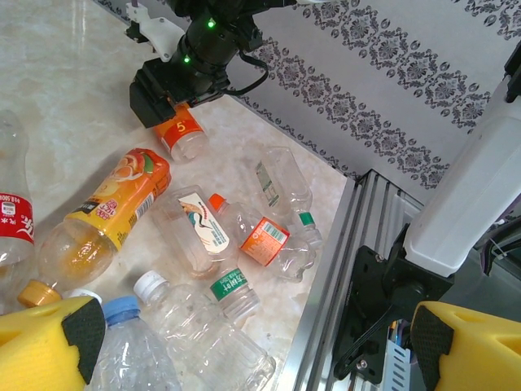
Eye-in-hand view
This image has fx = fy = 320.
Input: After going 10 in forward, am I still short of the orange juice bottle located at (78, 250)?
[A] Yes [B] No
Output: [B] No
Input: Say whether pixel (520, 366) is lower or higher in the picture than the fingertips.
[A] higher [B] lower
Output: [B] lower
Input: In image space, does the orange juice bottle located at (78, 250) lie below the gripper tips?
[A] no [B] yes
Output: [A] no
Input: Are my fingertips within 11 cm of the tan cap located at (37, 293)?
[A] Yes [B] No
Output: [B] No
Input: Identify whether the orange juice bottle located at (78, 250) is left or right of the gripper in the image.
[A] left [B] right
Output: [A] left
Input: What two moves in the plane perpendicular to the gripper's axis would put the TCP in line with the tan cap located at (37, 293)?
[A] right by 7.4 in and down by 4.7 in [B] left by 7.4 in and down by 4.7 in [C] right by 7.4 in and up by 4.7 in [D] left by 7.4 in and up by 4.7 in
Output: [B] left by 7.4 in and down by 4.7 in
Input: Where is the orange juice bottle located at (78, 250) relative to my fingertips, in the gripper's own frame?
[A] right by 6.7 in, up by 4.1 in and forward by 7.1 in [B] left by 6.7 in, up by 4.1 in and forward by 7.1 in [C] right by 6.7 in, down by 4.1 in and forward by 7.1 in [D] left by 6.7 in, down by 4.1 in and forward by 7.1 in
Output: [D] left by 6.7 in, down by 4.1 in and forward by 7.1 in
